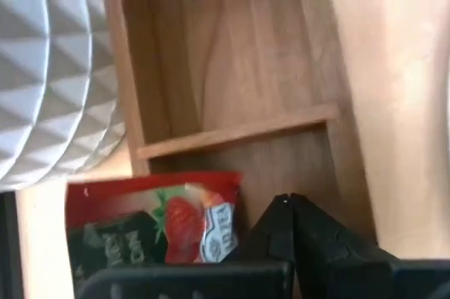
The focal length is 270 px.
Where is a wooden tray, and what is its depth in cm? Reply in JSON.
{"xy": [234, 91], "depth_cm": 12.7}
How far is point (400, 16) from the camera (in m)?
0.11
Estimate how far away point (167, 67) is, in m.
0.13
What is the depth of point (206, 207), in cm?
10.2
